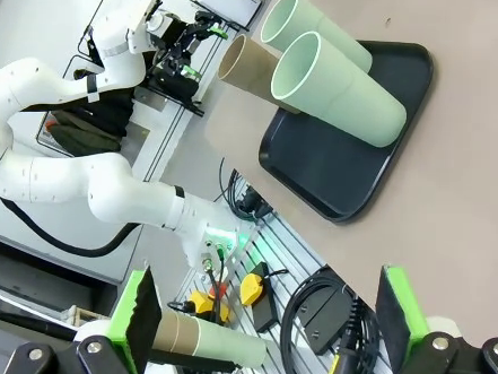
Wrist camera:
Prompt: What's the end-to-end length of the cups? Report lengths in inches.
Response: 6.8

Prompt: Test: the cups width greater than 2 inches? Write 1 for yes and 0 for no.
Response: 1

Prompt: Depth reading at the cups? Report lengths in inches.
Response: 17.4

